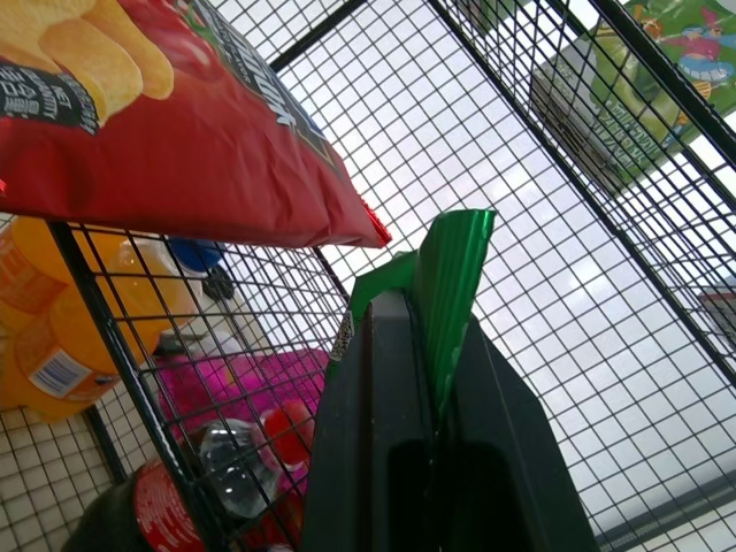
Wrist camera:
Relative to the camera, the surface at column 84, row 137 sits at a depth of 9.9cm.
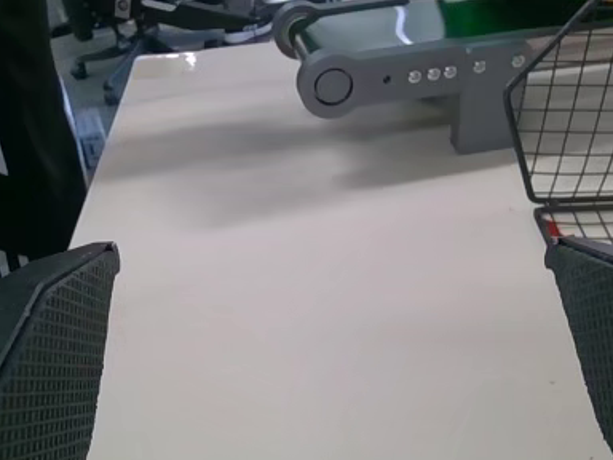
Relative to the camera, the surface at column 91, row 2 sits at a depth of 35.6cm.
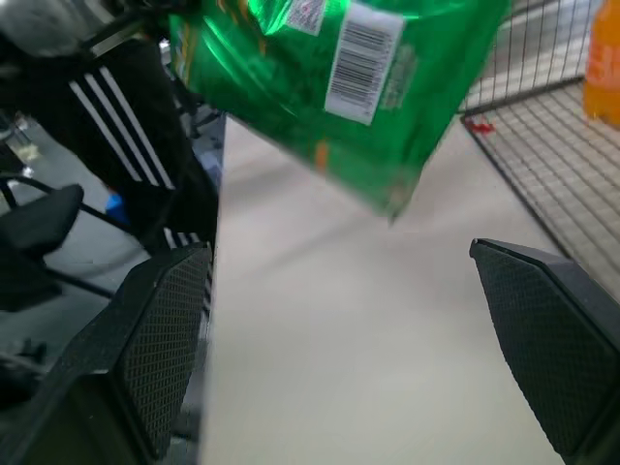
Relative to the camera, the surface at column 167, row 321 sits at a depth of 7.2cm.
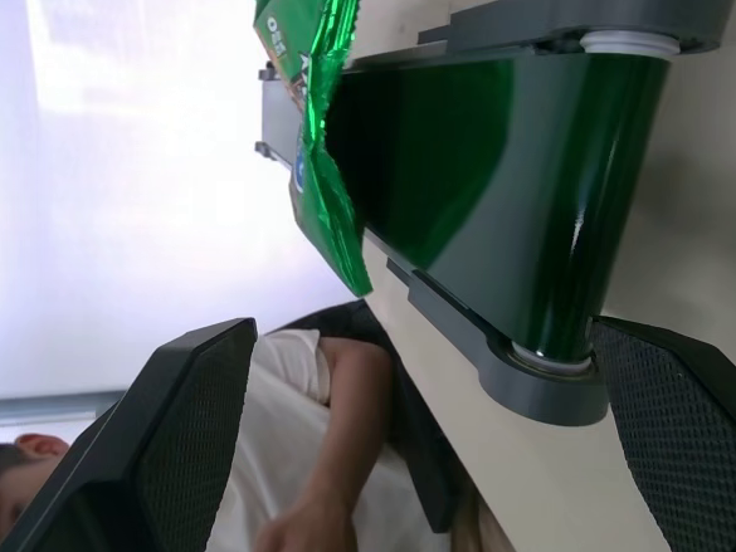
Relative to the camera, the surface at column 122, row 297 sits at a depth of 96.2cm.
